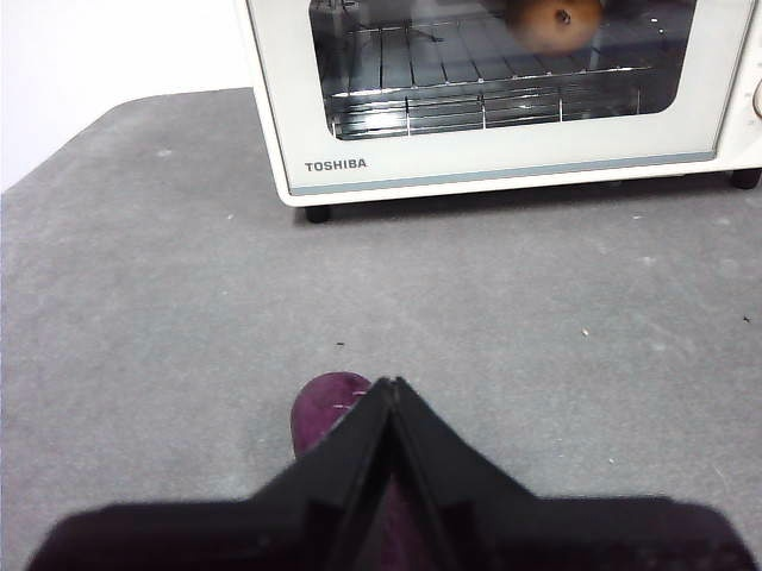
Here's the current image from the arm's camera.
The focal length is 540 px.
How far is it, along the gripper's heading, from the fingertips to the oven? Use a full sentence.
Only counting the approach direction, the oven is forward of the fingertip plane by 10.2in.

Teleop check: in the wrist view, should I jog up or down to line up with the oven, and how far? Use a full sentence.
On the wrist cam picture, the oven is away from where the fingers aim, vertically, by 2.5in up.

